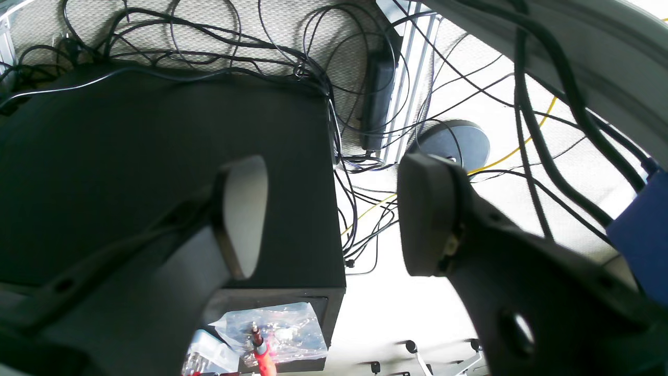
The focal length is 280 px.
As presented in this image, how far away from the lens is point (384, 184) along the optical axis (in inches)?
22.96

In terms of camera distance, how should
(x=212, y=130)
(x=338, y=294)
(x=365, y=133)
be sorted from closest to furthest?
(x=338, y=294) < (x=212, y=130) < (x=365, y=133)

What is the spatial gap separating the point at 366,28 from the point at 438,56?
126mm

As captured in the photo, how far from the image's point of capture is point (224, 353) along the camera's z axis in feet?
1.035

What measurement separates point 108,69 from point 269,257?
0.380m

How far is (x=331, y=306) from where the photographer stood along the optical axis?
269mm

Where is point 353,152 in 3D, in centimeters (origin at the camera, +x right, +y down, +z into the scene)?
(2.6, -7.2, 53.8)

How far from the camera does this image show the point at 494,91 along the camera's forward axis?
19.69 inches

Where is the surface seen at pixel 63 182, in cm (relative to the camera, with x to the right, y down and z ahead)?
(-28.0, -0.9, 28.3)

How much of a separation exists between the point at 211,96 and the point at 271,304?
298mm

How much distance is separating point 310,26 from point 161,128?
25.0 cm

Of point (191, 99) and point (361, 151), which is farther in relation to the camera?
point (361, 151)

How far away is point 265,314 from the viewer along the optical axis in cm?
26.7

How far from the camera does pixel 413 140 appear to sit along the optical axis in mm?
532

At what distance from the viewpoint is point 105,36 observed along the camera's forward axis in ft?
1.311

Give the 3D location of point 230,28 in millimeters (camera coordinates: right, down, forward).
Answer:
(-158, -236, 410)

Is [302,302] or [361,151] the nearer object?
[302,302]

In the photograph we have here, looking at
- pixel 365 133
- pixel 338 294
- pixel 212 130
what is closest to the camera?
pixel 338 294

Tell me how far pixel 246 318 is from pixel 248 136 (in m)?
0.214

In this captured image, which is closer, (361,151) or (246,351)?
(246,351)

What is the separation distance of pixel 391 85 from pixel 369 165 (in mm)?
154

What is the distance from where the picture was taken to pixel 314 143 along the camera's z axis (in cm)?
37.6

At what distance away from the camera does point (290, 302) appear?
258 millimetres
